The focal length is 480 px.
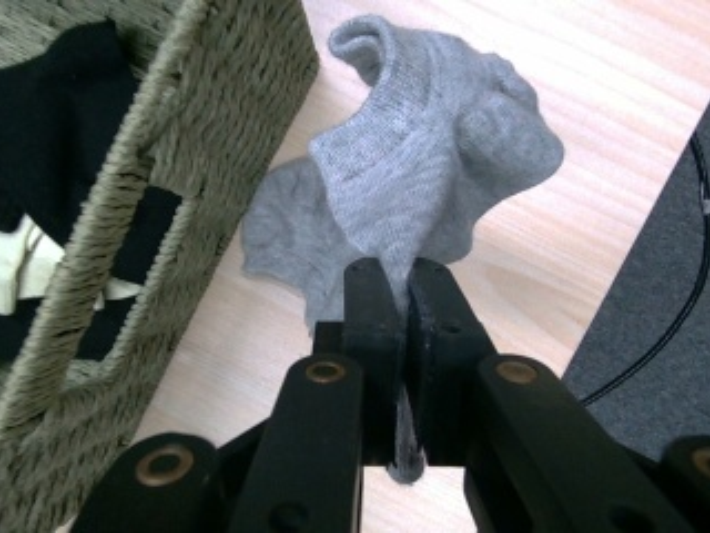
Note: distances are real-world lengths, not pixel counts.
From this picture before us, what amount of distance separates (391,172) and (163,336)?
157mm

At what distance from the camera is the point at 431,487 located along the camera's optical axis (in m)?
0.25

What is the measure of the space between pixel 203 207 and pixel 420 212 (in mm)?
106

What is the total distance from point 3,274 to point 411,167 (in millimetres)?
214

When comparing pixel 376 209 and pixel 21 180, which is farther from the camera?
pixel 21 180

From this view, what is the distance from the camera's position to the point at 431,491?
0.25m

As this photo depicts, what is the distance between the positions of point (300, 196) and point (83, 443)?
0.14 meters

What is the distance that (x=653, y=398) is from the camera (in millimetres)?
879

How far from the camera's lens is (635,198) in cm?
23.7

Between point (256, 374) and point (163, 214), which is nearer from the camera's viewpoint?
point (163, 214)

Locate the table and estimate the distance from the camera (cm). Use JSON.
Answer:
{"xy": [615, 145], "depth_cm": 23.7}

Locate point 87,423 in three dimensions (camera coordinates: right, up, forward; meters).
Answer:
(-0.108, -0.063, 0.191)

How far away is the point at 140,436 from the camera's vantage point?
0.26 metres

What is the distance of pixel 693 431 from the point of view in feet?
2.89

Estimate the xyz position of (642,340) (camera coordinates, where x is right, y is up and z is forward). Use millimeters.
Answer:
(516, -134, 867)

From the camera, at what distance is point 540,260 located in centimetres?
24.2

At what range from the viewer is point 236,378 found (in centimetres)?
25.5

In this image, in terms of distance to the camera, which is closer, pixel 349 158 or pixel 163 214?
pixel 349 158
